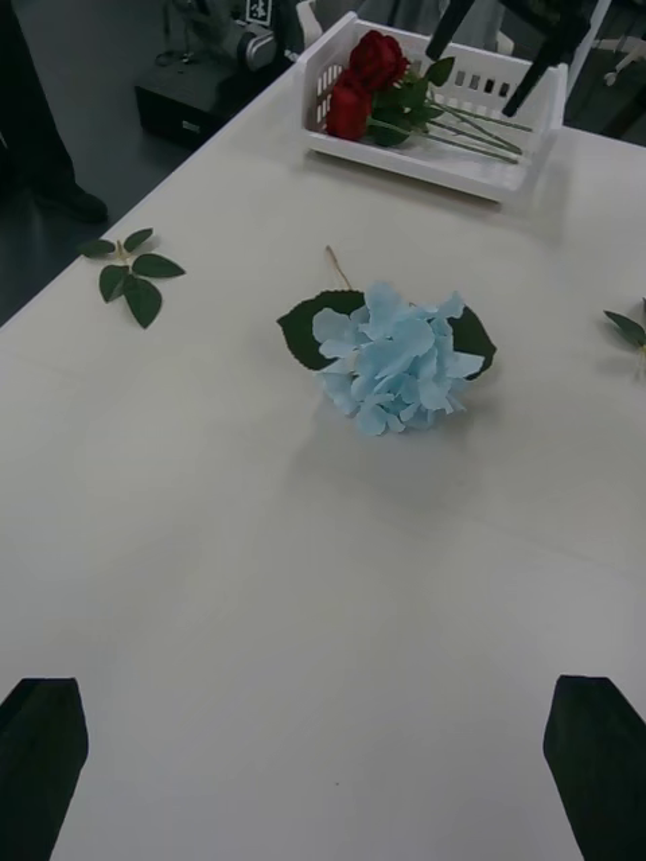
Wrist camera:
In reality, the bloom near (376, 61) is 0.071 m wide.
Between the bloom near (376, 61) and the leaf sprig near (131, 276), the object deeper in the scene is the bloom.
